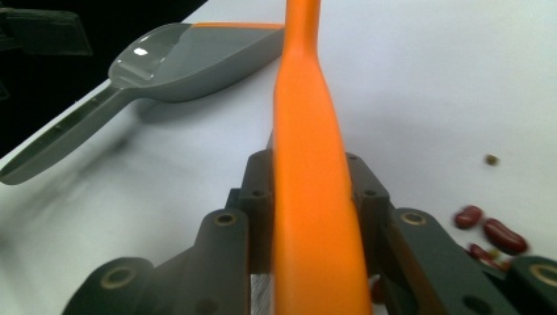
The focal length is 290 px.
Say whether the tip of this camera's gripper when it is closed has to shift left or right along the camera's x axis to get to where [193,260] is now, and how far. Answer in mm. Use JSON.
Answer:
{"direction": "left", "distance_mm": 26}

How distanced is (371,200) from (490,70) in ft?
0.467

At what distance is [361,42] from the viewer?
22.1cm

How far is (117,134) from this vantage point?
258 millimetres

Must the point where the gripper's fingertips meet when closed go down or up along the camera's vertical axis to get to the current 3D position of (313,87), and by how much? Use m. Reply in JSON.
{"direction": "up", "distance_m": 0.030}

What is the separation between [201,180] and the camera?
184mm

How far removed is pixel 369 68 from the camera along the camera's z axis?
0.649ft

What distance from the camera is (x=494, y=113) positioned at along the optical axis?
0.143 meters

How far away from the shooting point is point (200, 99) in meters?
0.247

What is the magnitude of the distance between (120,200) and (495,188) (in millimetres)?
218

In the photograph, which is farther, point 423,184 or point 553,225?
point 423,184

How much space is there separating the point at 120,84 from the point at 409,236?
250mm

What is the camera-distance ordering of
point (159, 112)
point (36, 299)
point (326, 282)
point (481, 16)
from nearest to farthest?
point (326, 282) → point (36, 299) → point (481, 16) → point (159, 112)

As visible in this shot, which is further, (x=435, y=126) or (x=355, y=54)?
(x=355, y=54)

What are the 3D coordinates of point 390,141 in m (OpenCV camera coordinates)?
(0.061, -0.008, 0.153)

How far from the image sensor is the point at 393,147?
0.150 meters

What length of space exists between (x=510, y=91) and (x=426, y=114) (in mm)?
42

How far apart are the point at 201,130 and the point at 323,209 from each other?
0.535ft

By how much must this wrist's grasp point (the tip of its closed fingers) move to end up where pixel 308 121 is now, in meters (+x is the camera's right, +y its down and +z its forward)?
(0.001, -0.018, -0.021)

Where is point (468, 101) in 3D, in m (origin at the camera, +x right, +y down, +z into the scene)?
(0.103, -0.030, 0.153)

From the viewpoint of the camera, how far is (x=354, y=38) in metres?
0.228

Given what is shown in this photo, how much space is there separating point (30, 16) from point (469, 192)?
242mm

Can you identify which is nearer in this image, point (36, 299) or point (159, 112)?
point (36, 299)

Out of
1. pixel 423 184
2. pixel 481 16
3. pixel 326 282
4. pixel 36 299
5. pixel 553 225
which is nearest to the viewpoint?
pixel 326 282

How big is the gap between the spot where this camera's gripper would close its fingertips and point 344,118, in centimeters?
7.7

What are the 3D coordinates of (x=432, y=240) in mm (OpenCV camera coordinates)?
(33, 18, 60)

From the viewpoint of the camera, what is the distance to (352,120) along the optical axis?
17.3 cm
